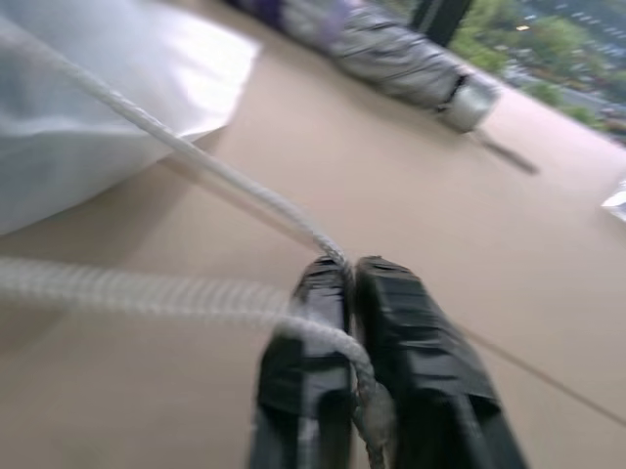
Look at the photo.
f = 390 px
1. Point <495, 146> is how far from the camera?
27.5 cm
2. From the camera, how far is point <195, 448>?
7.5 cm
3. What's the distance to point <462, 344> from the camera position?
6.5 cm
